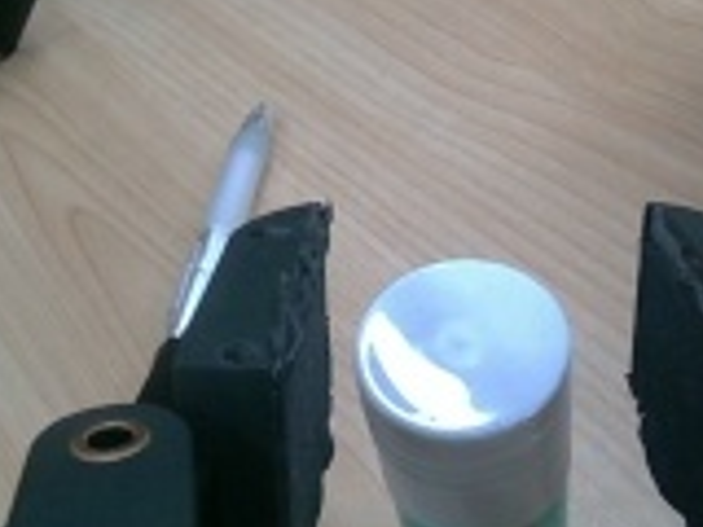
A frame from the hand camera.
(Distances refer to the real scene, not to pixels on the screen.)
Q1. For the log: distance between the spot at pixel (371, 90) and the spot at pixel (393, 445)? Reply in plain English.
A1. Close to 19.5 centimeters.

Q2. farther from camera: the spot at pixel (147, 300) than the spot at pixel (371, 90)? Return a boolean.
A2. False

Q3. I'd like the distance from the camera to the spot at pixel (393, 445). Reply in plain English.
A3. It's 11.2 centimeters away.

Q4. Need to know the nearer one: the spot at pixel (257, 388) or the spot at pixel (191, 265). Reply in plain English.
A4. The spot at pixel (257, 388) sits closer.

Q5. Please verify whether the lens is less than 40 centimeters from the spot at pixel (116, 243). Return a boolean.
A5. True

